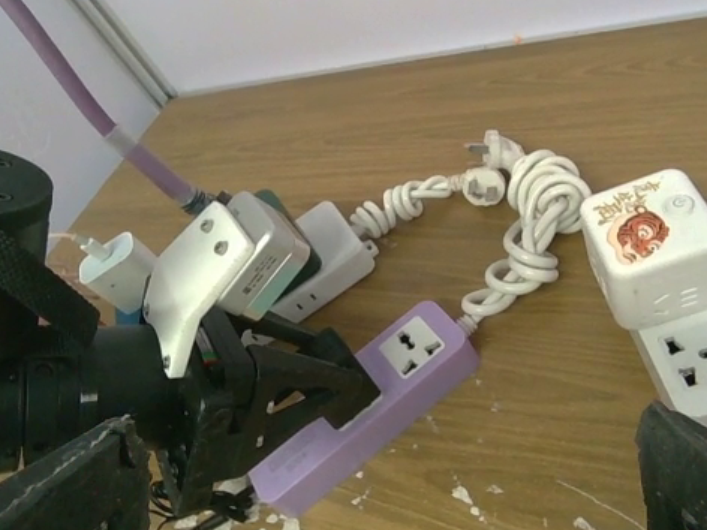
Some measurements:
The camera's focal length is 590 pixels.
Which is the far one, the spot at pixel 513,372 or the spot at pixel 274,166? Answer in a sentence.
The farther one is the spot at pixel 274,166.
Looking at this photo, what's the depth of the spot at pixel 578,11? No need to be exact. Tell me briefly.
555 mm from the camera.
Does the camera see the spot at pixel 294,466 at a greater distance than the spot at pixel 178,142?
Nope
Is the spot at pixel 388,340 located more distant from the camera compared to the spot at pixel 41,116?
Nope
